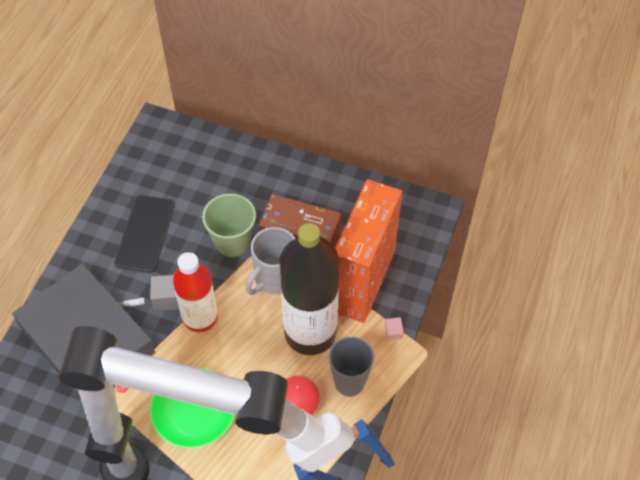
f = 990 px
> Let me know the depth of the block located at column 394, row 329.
Approx. 162 centimeters.
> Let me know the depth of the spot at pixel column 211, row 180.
Approx. 180 centimeters.
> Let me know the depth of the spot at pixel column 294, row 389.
Approx. 152 centimeters.
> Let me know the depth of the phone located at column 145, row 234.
Approx. 173 centimeters.
